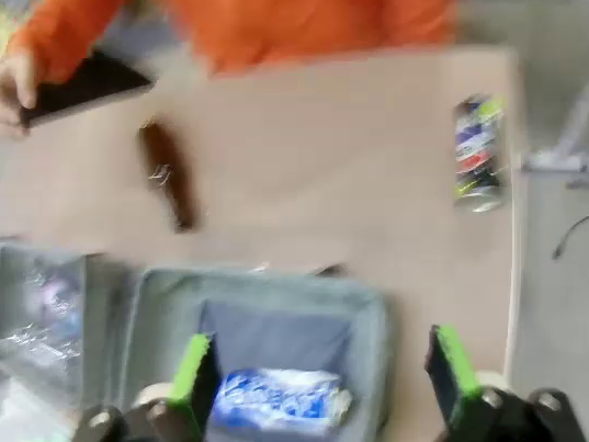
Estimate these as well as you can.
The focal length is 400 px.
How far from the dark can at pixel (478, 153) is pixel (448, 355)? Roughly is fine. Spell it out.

thirty-one centimetres

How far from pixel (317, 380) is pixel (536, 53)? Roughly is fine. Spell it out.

one hundred fifty-five centimetres

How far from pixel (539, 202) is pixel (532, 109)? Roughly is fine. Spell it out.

thirty-eight centimetres

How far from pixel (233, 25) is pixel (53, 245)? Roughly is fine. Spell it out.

fifty-two centimetres

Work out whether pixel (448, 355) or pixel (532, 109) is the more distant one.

pixel (532, 109)

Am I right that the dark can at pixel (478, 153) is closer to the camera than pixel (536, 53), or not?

yes

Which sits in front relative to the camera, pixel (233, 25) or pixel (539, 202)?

pixel (233, 25)

